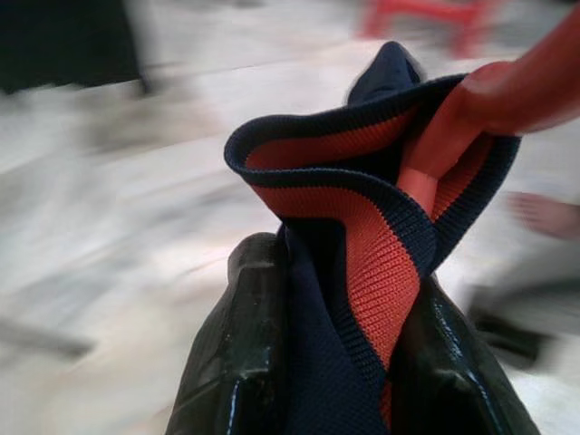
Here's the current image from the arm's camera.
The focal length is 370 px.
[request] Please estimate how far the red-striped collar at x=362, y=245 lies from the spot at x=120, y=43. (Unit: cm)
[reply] 93.0
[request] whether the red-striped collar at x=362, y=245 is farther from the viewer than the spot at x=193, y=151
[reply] no
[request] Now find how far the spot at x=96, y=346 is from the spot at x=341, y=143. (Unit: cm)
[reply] 82.9
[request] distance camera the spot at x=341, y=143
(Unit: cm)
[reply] 7.2
